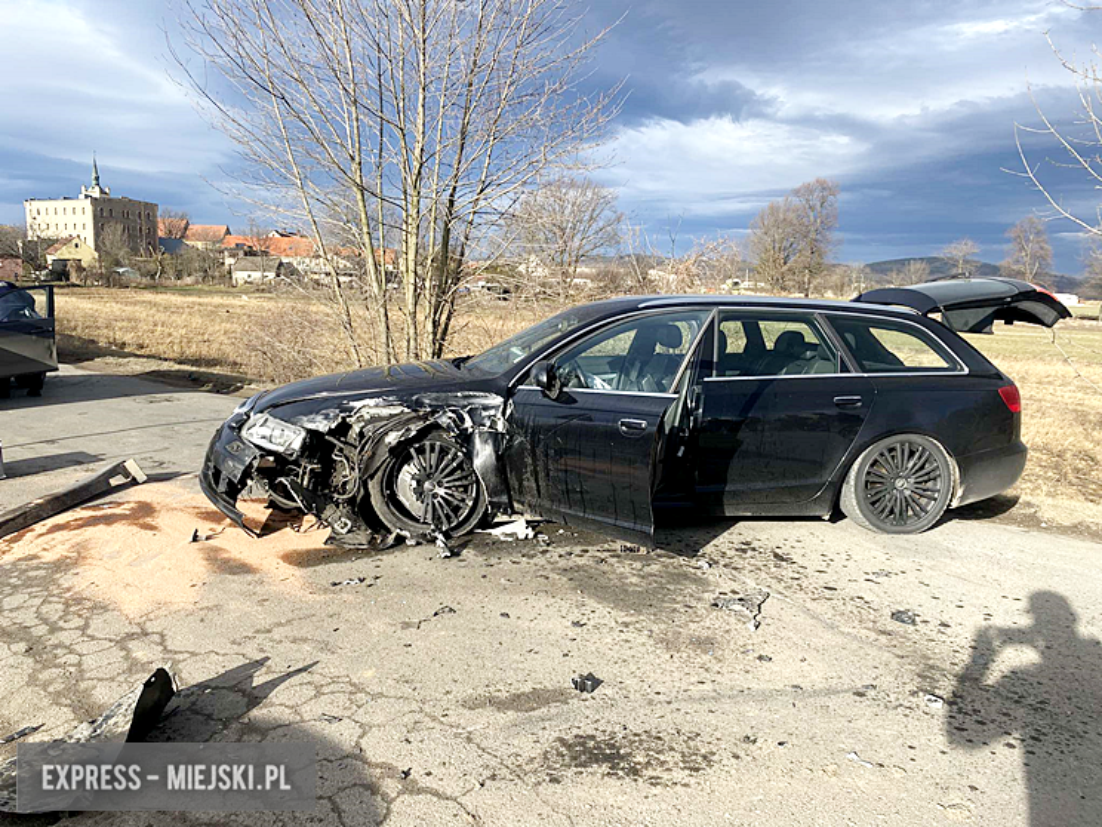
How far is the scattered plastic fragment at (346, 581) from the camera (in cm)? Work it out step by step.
Endpoints: (330, 584), (366, 580)
Actual size ≈ 22.3 cm
Size in the image = √((366 - 330)² + (584 - 580)²) = 36 px
Focal length ≈ 730 px
Distance = focal length · actual size / size in the image = 730 · 22.3 / 36 = 452.2 cm
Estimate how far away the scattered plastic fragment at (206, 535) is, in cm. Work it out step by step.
Endpoints: (191, 532), (227, 529)
Actual size ≈ 25.1 cm
Size in the image = √((227 - 191)² + (532 - 529)²) = 36 px
Distance = focal length · actual size / size in the image = 730 · 25.1 / 36 = 509.0 cm
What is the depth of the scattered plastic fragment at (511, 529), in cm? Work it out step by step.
Endpoints: (481, 531), (533, 526)
Actual size ≈ 36.8 cm
Size in the image = √((533 - 481)² + (531 - 526)²) = 52 px
Distance = focal length · actual size / size in the image = 730 · 36.8 / 52 = 516.6 cm
